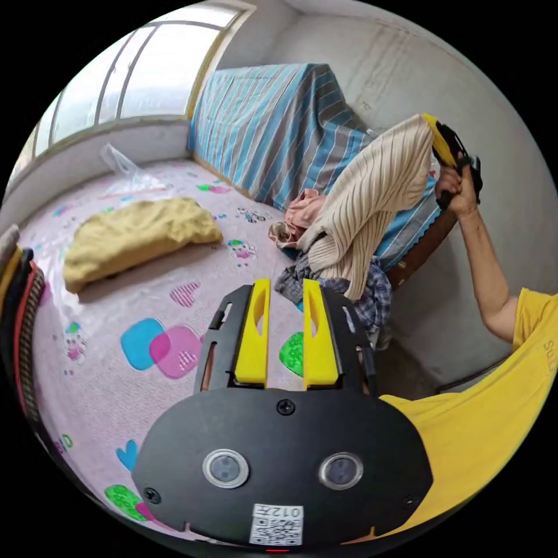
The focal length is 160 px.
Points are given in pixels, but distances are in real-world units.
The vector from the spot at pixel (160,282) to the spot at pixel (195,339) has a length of 24cm.
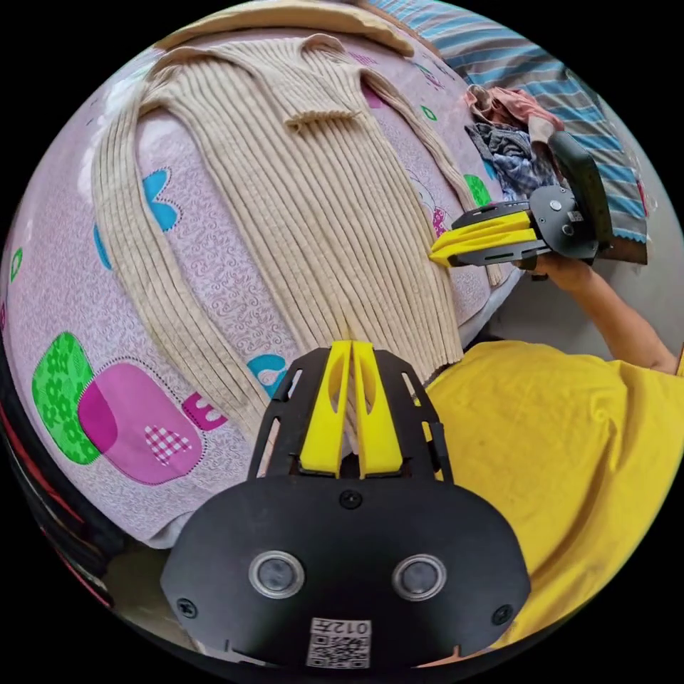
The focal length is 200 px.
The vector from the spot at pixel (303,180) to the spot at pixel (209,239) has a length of 10cm.
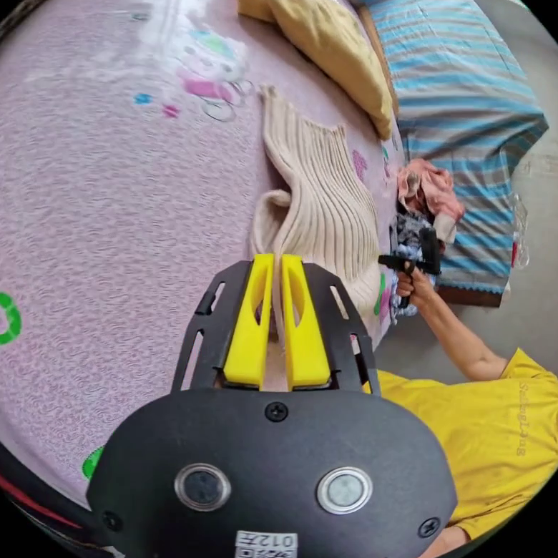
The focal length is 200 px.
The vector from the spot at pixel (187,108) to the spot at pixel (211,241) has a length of 14cm.
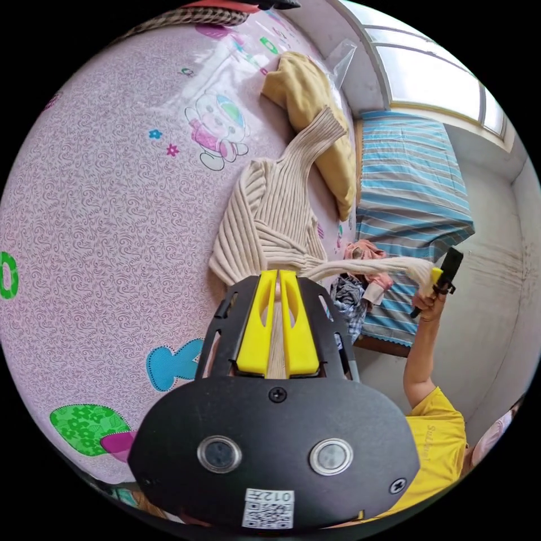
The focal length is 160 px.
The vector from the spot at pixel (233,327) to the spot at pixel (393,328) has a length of 138cm.
